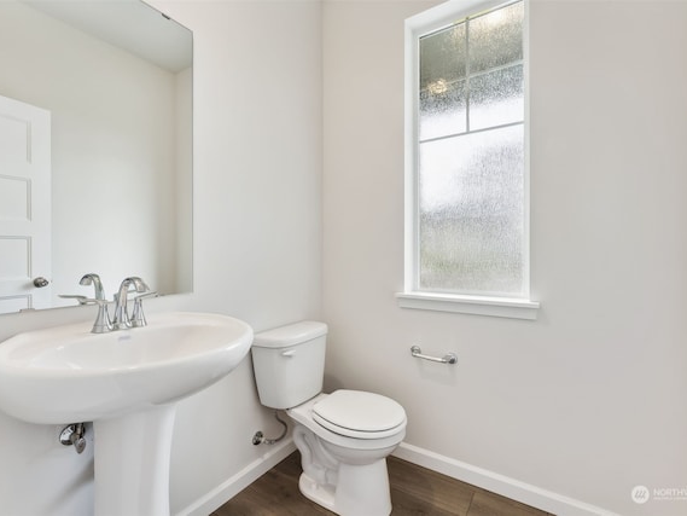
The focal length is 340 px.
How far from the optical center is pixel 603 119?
52.1 inches

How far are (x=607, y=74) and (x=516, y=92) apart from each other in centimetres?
34

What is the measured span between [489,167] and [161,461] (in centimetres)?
171

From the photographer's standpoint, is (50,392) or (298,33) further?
(298,33)

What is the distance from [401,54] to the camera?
1751mm

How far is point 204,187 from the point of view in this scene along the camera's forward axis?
4.44 ft

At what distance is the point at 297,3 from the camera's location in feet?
5.96

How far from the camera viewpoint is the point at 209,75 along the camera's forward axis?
4.49 ft

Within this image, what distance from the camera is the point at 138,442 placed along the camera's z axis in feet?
3.02

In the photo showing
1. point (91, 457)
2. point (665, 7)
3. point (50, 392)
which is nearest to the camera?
point (50, 392)

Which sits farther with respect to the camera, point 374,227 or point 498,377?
point 374,227

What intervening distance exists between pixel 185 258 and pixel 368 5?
164cm

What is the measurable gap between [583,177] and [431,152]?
689 millimetres

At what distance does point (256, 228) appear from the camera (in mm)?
1587

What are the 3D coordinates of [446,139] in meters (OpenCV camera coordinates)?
(0.52, -0.61, 1.75)

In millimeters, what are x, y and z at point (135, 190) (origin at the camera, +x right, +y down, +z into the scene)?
(-743, -242, 1194)

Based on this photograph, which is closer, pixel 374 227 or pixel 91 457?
pixel 91 457

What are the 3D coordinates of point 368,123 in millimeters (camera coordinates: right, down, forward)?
(135, -730, 1853)

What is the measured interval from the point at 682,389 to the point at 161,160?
6.70 feet

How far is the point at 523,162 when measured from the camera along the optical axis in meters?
1.54

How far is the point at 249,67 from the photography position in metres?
1.54

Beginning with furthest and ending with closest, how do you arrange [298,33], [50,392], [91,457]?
[298,33] > [91,457] > [50,392]

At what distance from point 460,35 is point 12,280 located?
2.06 meters
